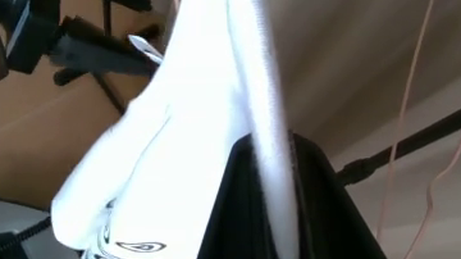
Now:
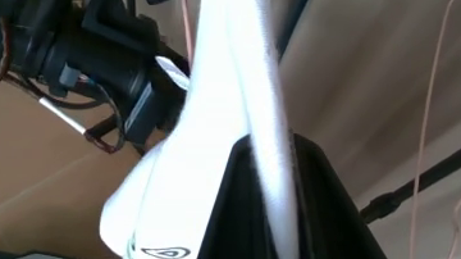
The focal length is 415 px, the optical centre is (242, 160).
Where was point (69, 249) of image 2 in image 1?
[35, 197]
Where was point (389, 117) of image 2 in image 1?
[371, 79]
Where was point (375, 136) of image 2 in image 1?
[355, 98]
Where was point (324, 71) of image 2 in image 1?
[308, 25]
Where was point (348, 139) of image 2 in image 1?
[328, 99]
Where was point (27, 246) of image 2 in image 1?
out of view
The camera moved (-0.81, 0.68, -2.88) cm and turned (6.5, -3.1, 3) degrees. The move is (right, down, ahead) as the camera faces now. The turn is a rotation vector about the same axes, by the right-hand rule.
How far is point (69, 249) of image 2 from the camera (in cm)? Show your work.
In image 1: (35, 197)
Lens distortion: small
Without the rotation = (35, 197) rotated by (-6.5, 3.1, -3) degrees = (62, 254)
Parallax in x = 62 − 69 = -7 px, too small to triangulate
Depth ≈ 123.3 cm
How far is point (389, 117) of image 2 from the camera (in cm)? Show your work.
In image 1: (371, 79)
Lens distortion: small
Without the rotation = (371, 79) rotated by (-6.5, 3.1, -3) degrees = (390, 119)
Parallax in y = 119 − 117 = 2 px, too small to triangulate
Depth ≈ 88.7 cm
